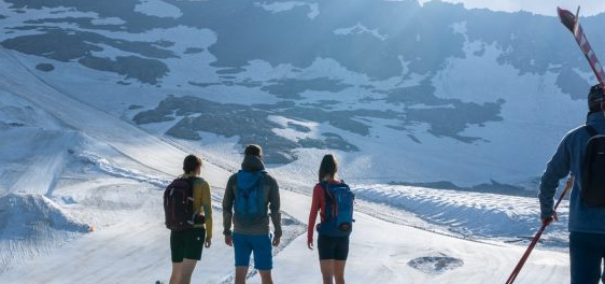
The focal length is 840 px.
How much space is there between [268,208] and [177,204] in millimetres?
1196

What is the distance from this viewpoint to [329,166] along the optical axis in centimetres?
1122

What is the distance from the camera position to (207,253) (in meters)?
39.0

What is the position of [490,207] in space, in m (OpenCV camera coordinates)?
(14.41, 5.00, 64.12)

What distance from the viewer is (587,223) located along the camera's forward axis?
20.3 feet

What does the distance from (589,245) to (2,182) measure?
56.9 metres

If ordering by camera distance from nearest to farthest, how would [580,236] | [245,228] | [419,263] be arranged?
[580,236], [245,228], [419,263]

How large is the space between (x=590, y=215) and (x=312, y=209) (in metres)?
5.52

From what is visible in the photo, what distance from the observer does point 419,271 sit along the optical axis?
1527 inches

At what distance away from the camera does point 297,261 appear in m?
38.4

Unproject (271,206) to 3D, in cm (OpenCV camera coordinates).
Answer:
(-39, 82, 1108)

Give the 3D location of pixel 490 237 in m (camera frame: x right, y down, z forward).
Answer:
(12.78, 6.47, 56.93)

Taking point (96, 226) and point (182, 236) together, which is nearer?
point (182, 236)

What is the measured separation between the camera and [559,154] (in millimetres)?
6497

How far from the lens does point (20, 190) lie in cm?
5622

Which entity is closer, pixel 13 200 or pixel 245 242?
pixel 245 242

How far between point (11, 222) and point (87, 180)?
17.5 m

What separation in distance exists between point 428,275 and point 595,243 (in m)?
32.8

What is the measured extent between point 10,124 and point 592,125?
255 feet

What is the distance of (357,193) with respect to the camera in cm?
7407

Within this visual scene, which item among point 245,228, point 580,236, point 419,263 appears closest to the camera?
point 580,236

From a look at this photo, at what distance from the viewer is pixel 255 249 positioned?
36.5ft

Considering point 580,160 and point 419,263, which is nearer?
point 580,160
